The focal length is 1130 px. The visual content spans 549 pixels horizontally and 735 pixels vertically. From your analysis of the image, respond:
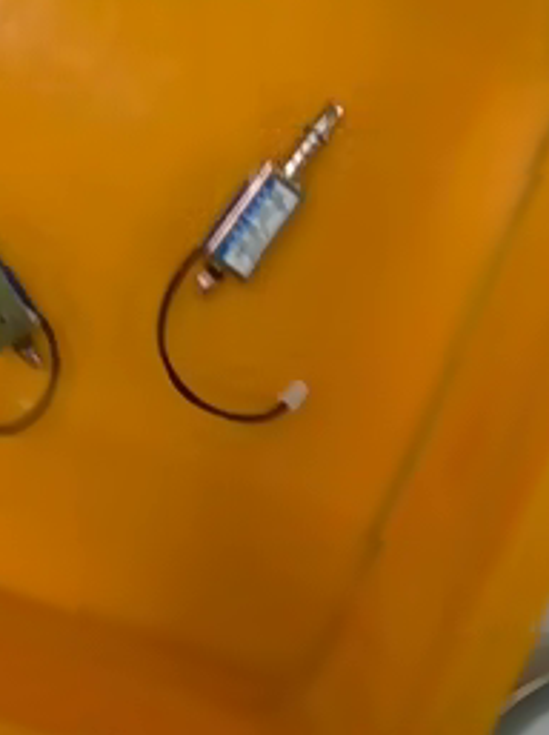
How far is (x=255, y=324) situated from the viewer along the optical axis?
1.043 ft

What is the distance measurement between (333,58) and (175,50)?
4.3 centimetres

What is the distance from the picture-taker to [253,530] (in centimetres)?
33.1

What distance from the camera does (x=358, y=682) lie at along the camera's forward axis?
1.052ft

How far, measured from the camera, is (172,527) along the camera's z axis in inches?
12.83

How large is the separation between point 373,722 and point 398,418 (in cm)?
8.5

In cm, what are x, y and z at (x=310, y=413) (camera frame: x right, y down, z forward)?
(1.0, 1.3, 32.7)

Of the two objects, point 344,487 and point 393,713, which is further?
point 344,487

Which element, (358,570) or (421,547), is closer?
(421,547)

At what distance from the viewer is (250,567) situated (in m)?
0.333

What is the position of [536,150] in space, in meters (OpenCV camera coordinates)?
(0.074, -0.062, 0.324)

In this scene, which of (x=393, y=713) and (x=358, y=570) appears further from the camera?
(x=358, y=570)

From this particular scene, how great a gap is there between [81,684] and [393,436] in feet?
0.371

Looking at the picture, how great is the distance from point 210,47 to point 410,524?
5.69 inches

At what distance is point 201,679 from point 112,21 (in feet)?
0.611

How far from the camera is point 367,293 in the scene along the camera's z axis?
32.3 cm

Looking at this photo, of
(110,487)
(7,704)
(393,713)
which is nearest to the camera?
(7,704)

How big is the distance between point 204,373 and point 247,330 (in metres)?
0.017

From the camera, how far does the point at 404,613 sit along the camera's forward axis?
31.2cm

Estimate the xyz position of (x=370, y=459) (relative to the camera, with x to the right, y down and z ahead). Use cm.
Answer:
(2.8, 2.7, 33.3)

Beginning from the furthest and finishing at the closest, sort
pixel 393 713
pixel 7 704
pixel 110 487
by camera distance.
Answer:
pixel 110 487, pixel 393 713, pixel 7 704

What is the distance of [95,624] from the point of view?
32.6 cm

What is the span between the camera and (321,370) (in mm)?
325
